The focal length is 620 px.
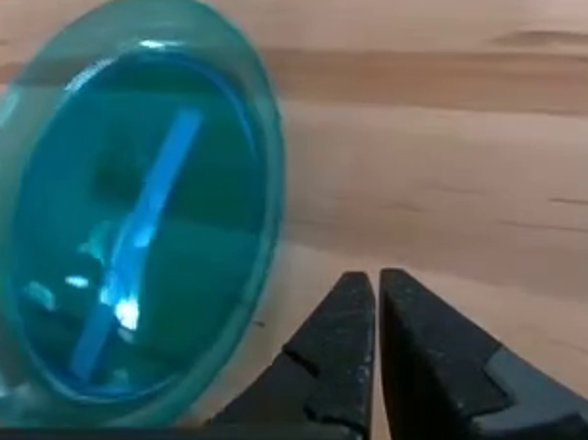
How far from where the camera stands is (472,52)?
16.6cm

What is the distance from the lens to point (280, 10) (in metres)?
0.205

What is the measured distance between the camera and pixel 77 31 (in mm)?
259

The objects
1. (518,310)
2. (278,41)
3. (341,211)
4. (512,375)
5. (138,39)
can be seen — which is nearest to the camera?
(512,375)

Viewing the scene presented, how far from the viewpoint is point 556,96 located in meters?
0.151

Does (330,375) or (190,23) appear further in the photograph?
(190,23)

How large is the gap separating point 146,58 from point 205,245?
81 mm

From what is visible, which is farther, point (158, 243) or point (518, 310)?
point (158, 243)

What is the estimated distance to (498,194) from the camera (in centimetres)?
15.5

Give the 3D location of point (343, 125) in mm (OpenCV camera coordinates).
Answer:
(15, -28, 183)

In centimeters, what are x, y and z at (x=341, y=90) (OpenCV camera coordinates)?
(1.5, -3.9, 18.6)

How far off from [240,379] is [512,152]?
0.101 m

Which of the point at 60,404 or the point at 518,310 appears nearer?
the point at 518,310

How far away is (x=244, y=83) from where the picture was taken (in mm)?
207

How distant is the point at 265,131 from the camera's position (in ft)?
0.652

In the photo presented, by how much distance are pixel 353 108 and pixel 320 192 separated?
0.088 feet

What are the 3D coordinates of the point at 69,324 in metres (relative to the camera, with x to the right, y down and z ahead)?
(-0.081, 0.038, 0.231)

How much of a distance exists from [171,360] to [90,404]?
37 mm

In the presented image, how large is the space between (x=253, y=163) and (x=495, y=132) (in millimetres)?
77

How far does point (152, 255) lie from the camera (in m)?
0.215

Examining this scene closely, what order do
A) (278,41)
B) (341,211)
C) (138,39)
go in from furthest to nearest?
(138,39)
(278,41)
(341,211)

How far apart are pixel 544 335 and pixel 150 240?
132 millimetres

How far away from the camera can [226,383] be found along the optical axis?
0.189 metres
